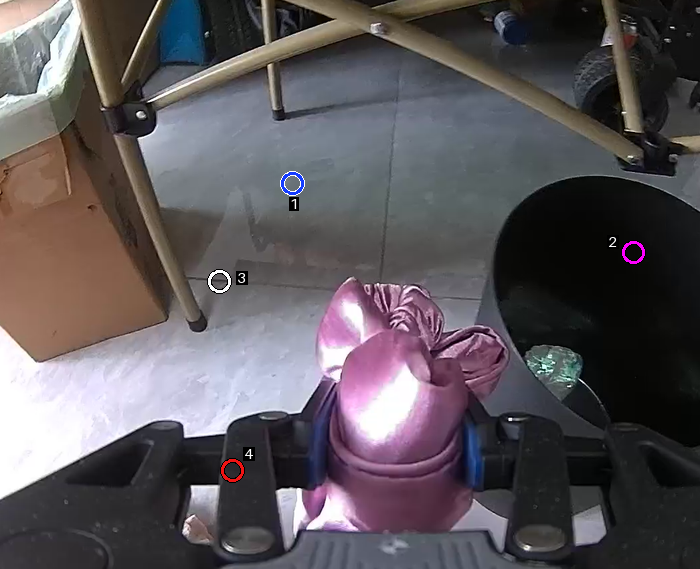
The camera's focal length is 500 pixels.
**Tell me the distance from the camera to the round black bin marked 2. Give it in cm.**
Around 37.3 centimeters.

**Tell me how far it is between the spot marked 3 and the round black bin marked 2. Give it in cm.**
Roughly 48.4 centimeters.

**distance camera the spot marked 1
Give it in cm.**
Close to 73.5 centimeters.

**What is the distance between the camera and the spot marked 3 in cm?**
Estimated at 63.4 centimeters.

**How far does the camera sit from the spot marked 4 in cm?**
It's roughly 7.9 centimeters from the lens.

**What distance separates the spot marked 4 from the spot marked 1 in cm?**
Best guess: 68.3 centimeters.

